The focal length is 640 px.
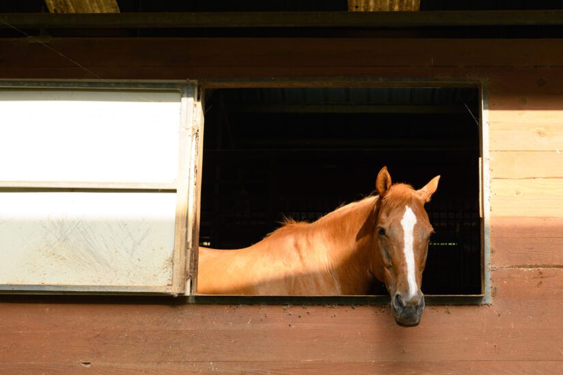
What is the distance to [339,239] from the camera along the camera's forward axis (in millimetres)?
3924

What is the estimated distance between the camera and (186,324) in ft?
11.0

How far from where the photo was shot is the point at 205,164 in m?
8.03

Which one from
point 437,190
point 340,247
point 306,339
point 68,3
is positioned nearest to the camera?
point 306,339

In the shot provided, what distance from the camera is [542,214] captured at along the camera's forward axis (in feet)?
11.2

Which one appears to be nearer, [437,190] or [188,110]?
[188,110]

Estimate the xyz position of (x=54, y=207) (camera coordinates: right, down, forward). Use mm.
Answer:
(-1218, 109, 3465)

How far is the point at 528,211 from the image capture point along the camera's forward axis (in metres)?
3.41

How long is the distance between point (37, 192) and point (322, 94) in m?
3.93

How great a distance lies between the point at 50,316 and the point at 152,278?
1.90 ft

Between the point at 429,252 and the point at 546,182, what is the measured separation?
4318 mm

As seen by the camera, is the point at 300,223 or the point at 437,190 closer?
the point at 300,223

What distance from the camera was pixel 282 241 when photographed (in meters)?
4.10

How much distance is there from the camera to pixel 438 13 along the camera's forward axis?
352 centimetres

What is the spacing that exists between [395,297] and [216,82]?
1543mm

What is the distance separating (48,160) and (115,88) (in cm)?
54

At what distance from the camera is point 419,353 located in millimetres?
3282

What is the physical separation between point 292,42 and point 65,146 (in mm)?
1390

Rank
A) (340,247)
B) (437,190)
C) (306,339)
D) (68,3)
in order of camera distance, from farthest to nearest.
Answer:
(437,190) → (68,3) → (340,247) → (306,339)

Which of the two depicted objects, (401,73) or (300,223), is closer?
(401,73)

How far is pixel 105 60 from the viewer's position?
3.69 m

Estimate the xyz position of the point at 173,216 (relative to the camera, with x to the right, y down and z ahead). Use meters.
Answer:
(-0.57, 0.16, 3.41)

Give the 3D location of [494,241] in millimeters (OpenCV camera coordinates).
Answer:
(1134, 286, 3394)
